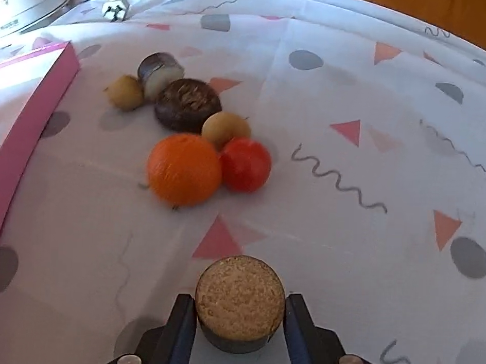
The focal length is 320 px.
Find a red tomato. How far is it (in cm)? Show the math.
Location: (244, 160)
Opposite edges: (245, 138), (245, 192)
Size in the image = 192 - 138 = 54 px
Physical size ≈ 2.9 cm
Distance = focal length * physical size / size in the image = 320 * 2.9 / 54 = 17.2 cm
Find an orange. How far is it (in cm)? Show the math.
Location: (184, 169)
Opposite edges: (146, 169), (221, 169)
Size in the image = 221 - 146 = 75 px
Physical size ≈ 3.7 cm
Distance = focal length * physical size / size in the image = 320 * 3.7 / 75 = 15.8 cm
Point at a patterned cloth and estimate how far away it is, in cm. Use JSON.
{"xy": [447, 218], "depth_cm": 16.9}
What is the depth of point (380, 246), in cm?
15.9
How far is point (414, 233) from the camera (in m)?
0.16
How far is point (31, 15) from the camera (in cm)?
32.3
